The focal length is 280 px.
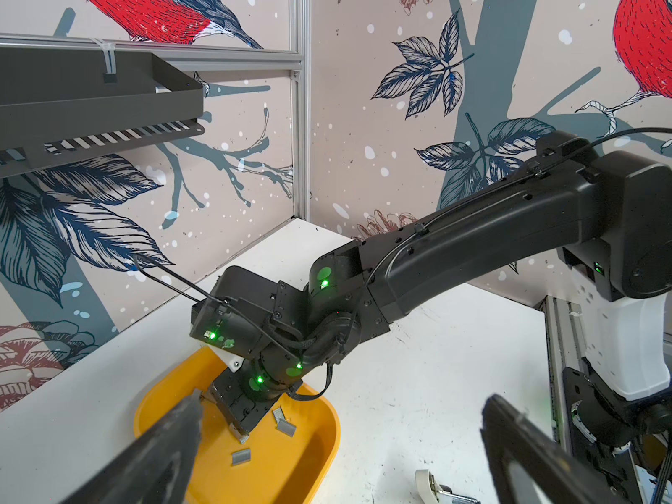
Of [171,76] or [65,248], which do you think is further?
[65,248]

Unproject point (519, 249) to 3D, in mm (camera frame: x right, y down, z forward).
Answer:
(138, -2, 210)

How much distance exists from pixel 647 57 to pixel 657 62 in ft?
0.048

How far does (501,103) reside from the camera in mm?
544

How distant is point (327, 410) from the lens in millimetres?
381

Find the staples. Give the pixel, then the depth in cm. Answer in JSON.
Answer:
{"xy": [240, 456], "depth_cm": 38.3}

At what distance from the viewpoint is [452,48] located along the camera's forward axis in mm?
543

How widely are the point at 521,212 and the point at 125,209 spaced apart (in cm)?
59.4

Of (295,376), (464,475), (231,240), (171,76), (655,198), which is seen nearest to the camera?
(655,198)

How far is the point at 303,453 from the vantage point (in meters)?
0.391

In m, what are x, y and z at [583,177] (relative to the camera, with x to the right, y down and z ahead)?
(0.173, -0.049, 0.195)

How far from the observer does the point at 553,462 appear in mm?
66

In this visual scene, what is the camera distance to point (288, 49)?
69.8 centimetres

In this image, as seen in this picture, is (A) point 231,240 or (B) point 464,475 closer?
(B) point 464,475

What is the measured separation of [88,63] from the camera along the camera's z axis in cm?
36.3

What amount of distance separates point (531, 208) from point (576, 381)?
1.557 feet

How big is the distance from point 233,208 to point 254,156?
0.136 metres

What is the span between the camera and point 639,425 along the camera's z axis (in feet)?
1.180
